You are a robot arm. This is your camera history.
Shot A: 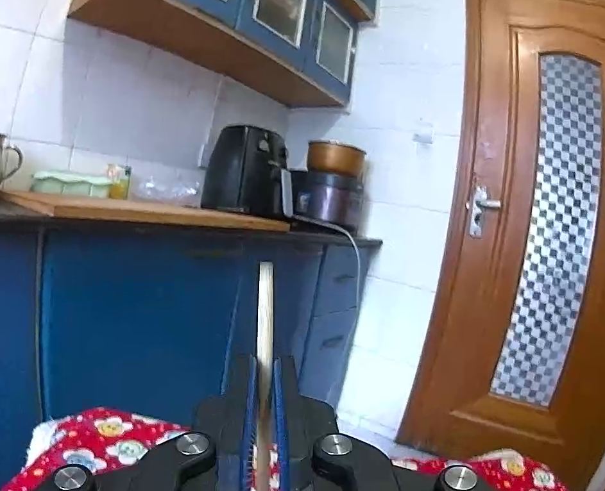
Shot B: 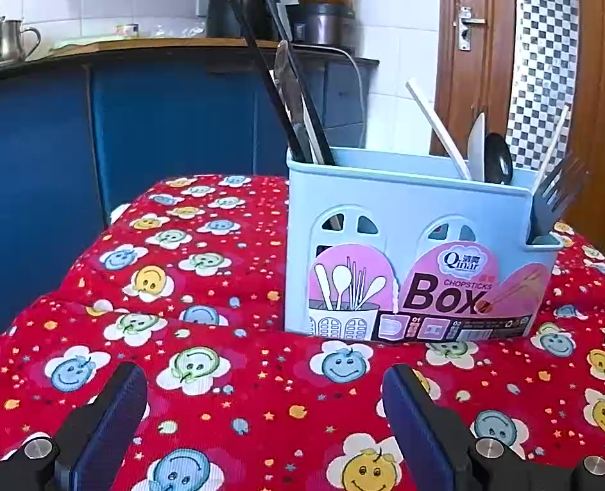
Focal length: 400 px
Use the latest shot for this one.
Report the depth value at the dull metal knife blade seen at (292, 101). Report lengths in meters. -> 0.196
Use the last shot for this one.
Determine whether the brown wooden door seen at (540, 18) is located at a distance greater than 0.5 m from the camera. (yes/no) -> yes
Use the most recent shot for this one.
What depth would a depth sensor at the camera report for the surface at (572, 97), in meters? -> 1.158
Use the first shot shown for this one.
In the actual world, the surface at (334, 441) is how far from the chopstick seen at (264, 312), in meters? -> 0.066
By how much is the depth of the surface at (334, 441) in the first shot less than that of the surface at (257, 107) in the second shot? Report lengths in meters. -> 0.929
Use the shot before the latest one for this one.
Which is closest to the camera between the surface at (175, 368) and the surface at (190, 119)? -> surface at (175, 368)
